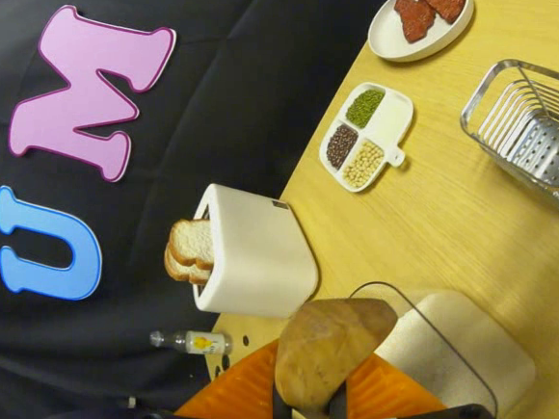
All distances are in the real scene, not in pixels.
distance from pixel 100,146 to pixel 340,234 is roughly fifty-three centimetres
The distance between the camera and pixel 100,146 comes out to fifty-six centimetres.
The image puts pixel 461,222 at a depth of twenty-seven centimetres.
